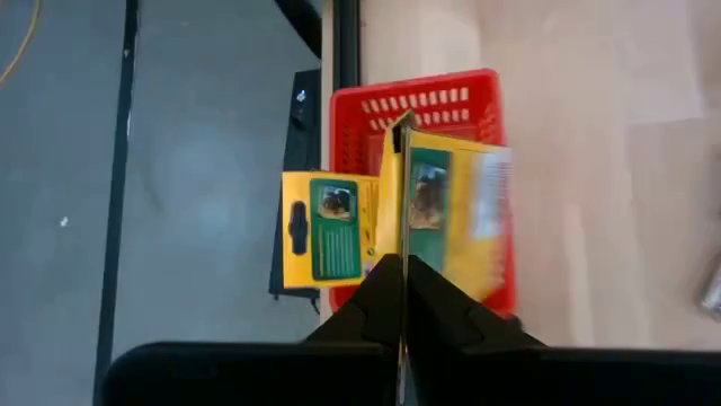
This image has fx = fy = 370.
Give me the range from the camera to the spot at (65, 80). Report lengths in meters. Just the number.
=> 1.758
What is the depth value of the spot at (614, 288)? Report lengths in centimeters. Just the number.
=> 24.2
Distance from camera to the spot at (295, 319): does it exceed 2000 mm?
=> No
